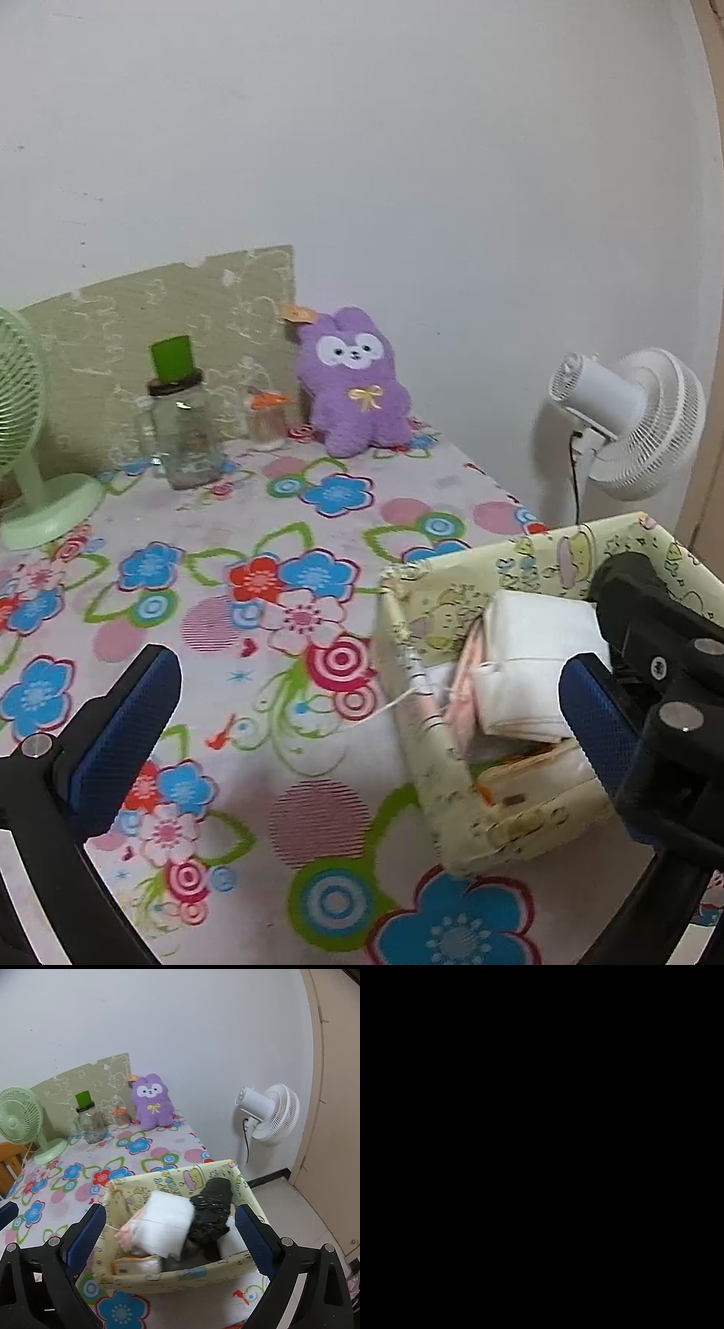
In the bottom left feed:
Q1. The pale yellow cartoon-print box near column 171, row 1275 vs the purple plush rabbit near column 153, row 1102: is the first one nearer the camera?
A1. Yes

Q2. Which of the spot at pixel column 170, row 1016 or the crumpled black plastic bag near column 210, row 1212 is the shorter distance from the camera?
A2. The crumpled black plastic bag near column 210, row 1212

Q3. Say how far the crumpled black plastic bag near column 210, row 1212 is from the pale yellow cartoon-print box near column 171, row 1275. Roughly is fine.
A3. Roughly 9 cm

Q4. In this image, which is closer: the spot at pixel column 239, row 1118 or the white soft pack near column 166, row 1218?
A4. The white soft pack near column 166, row 1218

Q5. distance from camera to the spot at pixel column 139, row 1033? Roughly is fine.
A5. Roughly 53 cm

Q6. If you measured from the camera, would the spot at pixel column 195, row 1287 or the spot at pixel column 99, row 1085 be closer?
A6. The spot at pixel column 195, row 1287

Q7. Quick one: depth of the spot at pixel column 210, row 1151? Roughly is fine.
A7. Roughly 90 cm

